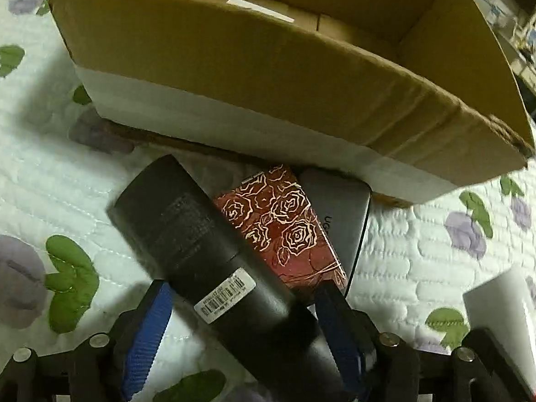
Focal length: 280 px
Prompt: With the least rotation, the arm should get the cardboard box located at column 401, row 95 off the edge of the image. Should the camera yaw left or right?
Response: left

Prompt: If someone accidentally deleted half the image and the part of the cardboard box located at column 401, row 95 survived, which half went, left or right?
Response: left

